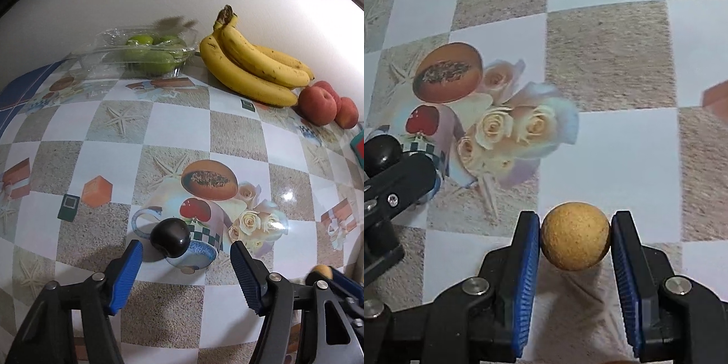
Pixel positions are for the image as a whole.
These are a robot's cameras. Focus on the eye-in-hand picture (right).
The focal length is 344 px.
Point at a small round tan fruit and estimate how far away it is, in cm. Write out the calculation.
Location: (576, 237)
Endpoints: (575, 201), (575, 271)
Apparent size = 271 - 201 = 70 px
True size ≈ 2.4 cm
Depth = focal length · true size / apparent size = 344 · 2.4 / 70 = 11.8 cm
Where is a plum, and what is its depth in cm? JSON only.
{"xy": [381, 153], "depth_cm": 17.2}
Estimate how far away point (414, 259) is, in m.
0.170
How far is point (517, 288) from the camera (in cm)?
7.6
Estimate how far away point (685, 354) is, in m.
0.055
